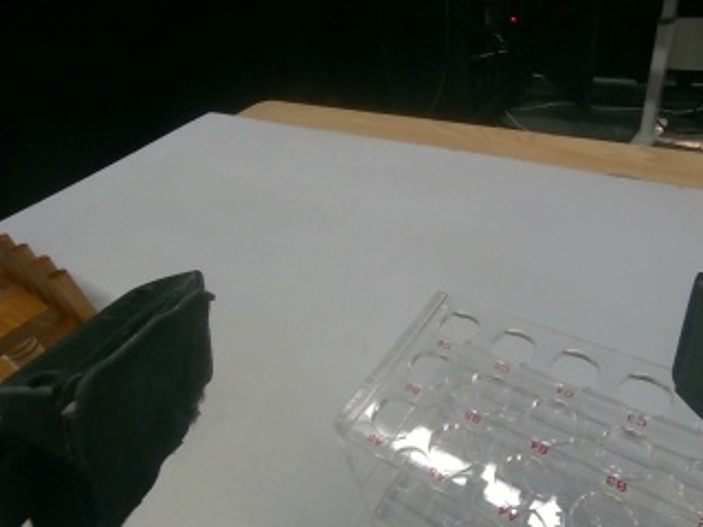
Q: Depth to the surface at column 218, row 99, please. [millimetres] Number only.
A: 1389
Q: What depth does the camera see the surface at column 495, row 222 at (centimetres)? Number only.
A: 36.4
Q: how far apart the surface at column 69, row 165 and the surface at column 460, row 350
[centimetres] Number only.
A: 111.1
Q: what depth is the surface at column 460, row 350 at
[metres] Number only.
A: 0.188
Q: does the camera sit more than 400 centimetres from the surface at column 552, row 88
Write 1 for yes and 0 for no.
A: 0
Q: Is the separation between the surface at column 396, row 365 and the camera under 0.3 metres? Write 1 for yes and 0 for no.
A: 1
